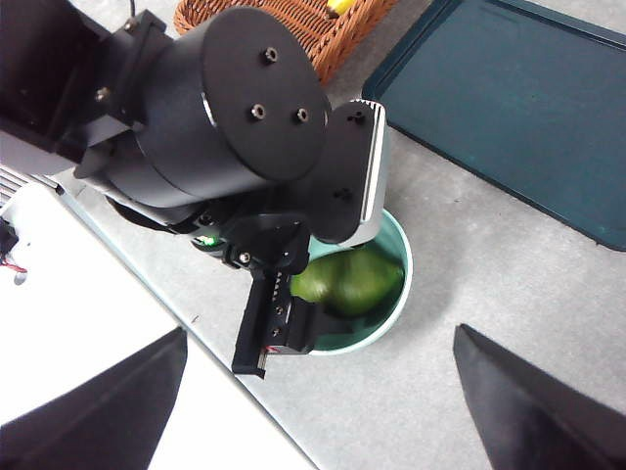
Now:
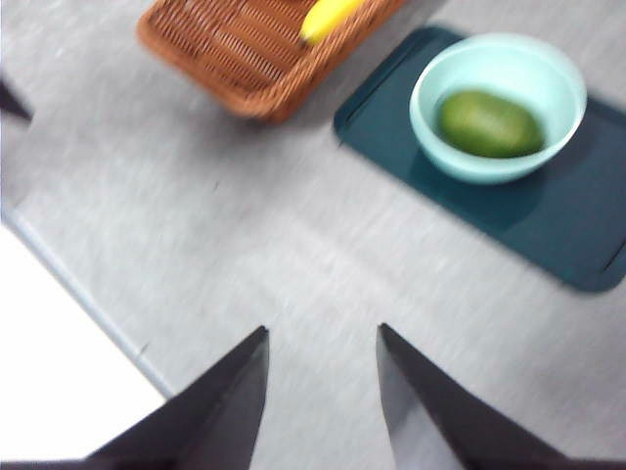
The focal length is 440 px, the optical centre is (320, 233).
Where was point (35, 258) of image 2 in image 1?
[97, 238]
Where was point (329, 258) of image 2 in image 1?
hidden
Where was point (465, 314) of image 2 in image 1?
[500, 277]
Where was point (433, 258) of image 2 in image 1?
[467, 223]
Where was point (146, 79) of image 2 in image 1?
hidden
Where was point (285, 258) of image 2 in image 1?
hidden
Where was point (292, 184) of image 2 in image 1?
hidden
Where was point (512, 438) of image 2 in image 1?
on the gripper
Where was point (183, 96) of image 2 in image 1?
hidden
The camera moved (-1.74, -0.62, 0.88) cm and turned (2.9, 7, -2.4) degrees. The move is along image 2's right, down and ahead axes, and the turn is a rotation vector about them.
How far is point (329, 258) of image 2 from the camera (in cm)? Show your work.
Same point in image 1: hidden, so can't triangulate
Estimated depth ≈ 36.4 cm
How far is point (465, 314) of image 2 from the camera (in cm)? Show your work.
Same point in image 1: (500, 277)
Lens distortion: small
With the camera's turn undone = (500, 277) rotated by (-2.9, -7, 2.4) degrees = (439, 304)
Parallax in x = 439 - 465 = -26 px
Pixels from centre = 439 - 320 = 119 px
Depth = (focal length * move right - pixels from centre * move ahead) / parallax = (440 * (-1.74) - 119 * 0.88) / (-26) = (-765.6 - 104.72) / (-26) = -870.32 / (-26) = 33.5 cm
